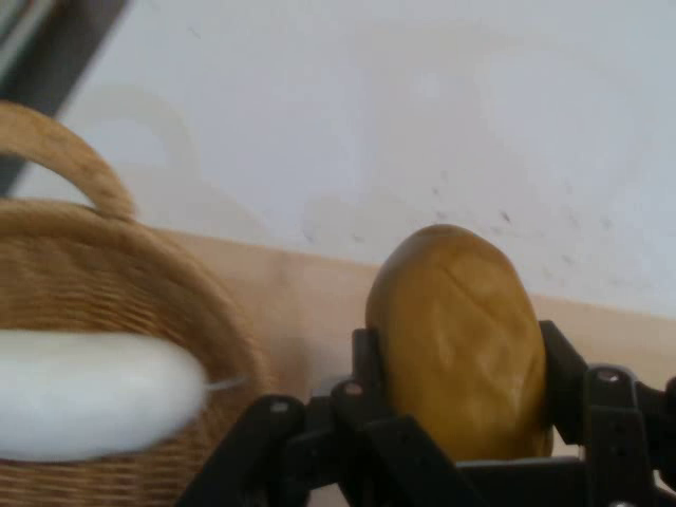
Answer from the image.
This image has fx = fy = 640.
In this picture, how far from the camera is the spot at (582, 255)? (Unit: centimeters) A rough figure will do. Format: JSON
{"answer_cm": 37}
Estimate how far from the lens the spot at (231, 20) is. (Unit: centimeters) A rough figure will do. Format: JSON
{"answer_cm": 45}
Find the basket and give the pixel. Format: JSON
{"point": [94, 307]}
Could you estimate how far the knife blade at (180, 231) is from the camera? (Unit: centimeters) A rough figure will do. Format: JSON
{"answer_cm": null}
